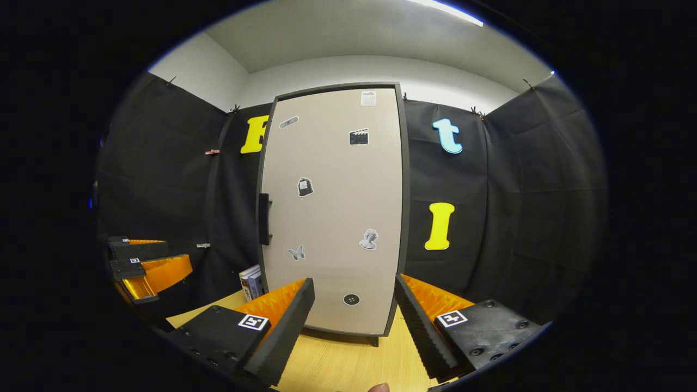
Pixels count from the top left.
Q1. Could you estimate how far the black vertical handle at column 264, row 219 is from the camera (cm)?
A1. 39 cm.

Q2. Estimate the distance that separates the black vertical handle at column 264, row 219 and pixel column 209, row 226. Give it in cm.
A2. 85 cm.

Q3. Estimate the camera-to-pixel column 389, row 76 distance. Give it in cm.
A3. 97 cm.

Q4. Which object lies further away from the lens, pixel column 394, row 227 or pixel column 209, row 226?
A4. Pixel column 209, row 226.

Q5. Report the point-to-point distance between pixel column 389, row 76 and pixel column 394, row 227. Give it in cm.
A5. 128 cm.

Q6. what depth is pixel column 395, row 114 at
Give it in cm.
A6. 35 cm.

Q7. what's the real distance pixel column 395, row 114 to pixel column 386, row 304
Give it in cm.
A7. 51 cm.

